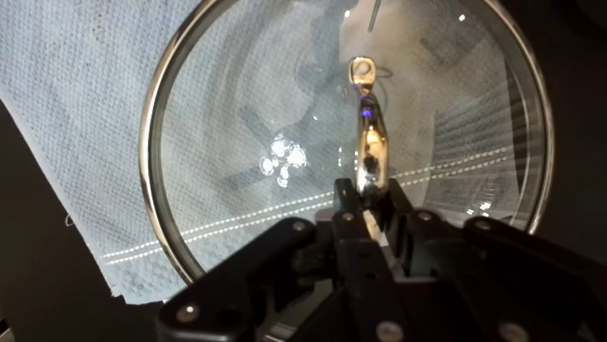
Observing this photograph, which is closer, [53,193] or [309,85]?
[309,85]

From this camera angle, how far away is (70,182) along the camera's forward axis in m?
0.319

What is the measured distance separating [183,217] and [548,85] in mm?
314

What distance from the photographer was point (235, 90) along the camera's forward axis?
274 mm

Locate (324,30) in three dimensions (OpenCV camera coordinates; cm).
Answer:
(1.4, -10.5, 25.9)

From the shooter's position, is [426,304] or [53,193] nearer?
[426,304]

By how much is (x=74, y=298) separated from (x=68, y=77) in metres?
0.217

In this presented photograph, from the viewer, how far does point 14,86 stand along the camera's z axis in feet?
0.984

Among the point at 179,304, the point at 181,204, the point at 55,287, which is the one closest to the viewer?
the point at 179,304

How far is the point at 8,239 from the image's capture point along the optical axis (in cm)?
33.8

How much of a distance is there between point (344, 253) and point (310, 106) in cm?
19.2

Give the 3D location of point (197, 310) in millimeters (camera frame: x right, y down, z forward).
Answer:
(-26, 33, 84)

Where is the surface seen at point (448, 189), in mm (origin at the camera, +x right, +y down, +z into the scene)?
(114, 14, 278)

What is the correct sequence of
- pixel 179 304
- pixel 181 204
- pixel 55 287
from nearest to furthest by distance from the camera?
pixel 179 304
pixel 181 204
pixel 55 287

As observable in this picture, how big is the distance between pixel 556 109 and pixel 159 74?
0.947 ft

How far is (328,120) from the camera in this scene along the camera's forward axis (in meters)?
0.278

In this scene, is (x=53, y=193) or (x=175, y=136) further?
(x=53, y=193)

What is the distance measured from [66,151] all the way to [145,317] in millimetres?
178

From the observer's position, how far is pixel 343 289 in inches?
3.62

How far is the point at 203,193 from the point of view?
0.968ft

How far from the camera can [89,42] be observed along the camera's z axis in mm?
290

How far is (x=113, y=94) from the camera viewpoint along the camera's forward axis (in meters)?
0.302

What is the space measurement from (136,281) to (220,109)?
18.6 centimetres
